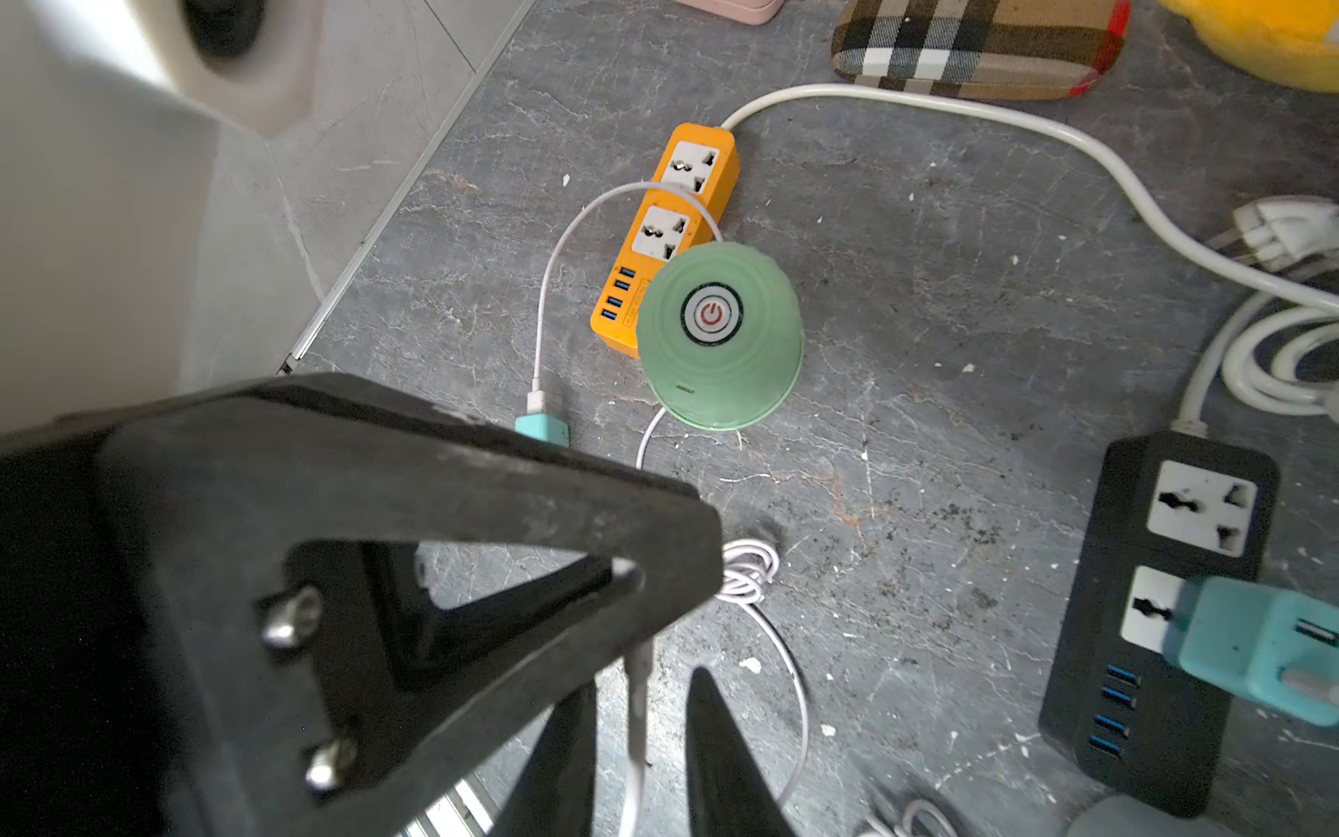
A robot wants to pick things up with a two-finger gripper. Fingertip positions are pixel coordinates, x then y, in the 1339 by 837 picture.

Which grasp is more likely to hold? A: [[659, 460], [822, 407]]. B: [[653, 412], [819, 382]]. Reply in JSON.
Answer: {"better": "B", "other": "slips"}

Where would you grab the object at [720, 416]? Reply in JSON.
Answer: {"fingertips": [[667, 419], [808, 303]]}

